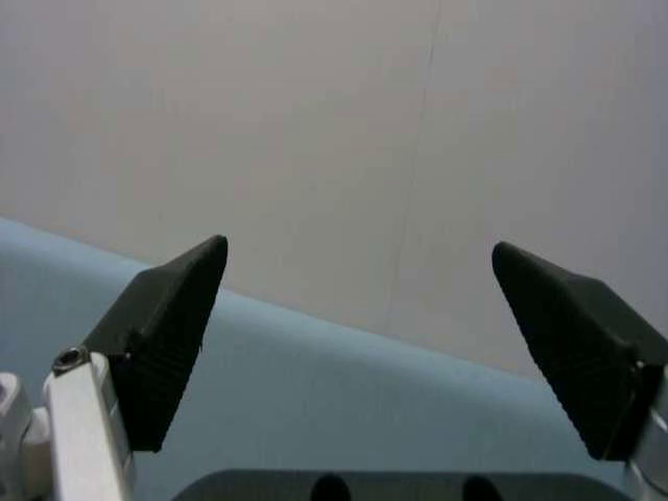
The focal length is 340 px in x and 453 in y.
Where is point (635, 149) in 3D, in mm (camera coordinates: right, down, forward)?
(686, -173, 757)

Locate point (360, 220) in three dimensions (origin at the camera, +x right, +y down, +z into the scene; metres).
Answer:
(0.068, -0.054, 0.777)

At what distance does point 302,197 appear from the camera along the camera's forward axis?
30.83 inches

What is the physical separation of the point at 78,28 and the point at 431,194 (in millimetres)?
901

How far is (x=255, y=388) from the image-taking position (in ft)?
2.22

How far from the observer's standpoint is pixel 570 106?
0.77m

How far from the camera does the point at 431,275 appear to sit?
0.77 m

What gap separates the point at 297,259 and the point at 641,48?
0.84 metres

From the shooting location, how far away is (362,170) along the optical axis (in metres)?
0.78

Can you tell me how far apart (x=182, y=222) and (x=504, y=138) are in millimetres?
762

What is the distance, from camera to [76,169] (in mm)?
807

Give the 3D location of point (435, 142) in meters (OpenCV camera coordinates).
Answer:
(0.241, -0.190, 0.779)

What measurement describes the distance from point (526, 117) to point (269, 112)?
23.35 inches

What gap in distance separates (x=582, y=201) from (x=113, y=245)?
1090 mm

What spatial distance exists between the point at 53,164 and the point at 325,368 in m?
0.75

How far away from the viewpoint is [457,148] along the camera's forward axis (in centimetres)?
77.7

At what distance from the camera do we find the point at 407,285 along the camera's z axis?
0.77 meters

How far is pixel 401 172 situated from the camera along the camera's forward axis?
0.78m
